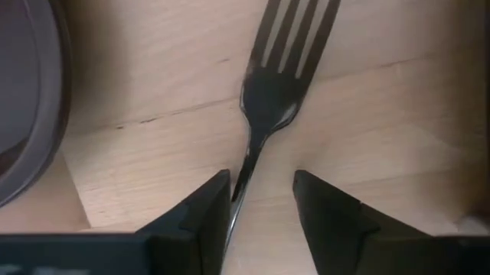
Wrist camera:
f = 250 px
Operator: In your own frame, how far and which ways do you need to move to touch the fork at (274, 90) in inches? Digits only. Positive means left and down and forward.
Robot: (0.0, -1.6, -0.1)
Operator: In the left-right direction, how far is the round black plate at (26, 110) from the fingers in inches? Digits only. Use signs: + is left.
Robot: 4.0
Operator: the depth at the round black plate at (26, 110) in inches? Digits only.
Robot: 4.0
